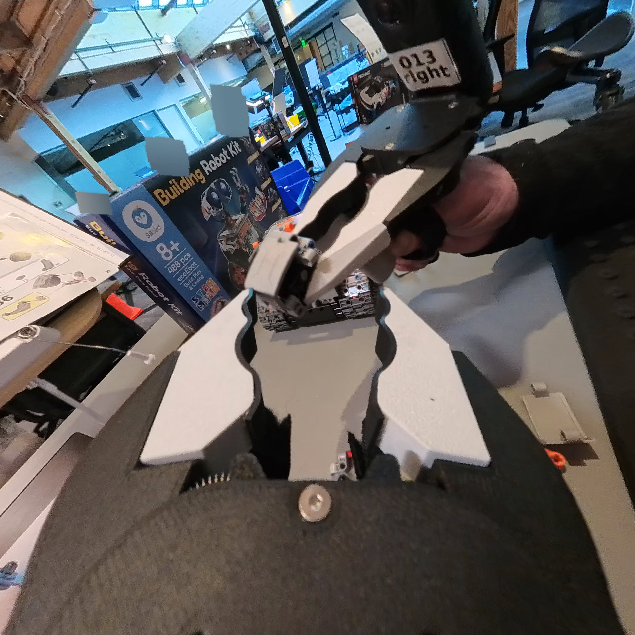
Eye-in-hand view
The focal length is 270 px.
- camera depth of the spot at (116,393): 18 inches
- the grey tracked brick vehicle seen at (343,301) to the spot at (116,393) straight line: 17 inches
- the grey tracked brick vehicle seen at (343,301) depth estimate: 12 inches
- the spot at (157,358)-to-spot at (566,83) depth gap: 41 inches
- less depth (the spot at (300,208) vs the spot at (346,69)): the spot at (300,208)
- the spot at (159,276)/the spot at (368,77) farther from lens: the spot at (368,77)
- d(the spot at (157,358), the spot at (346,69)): 255 inches
